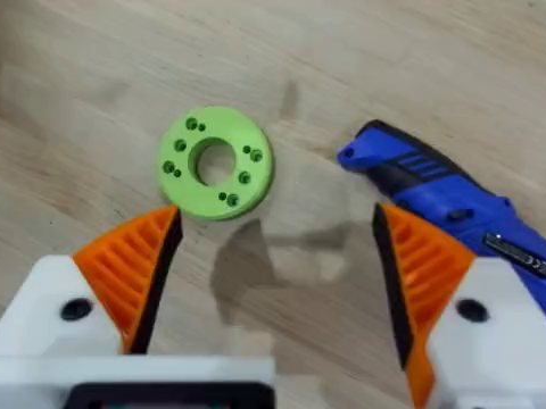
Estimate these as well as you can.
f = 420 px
1. Tell me how wide the lime-green disc located at (212, 125) is. [meters] Tell me briefly.
Just about 0.089 m.
2. Distance between the blue handle located at (414, 175) and the lime-green disc located at (212, 125) please
[meters] Tell me briefly.
approx 0.153 m
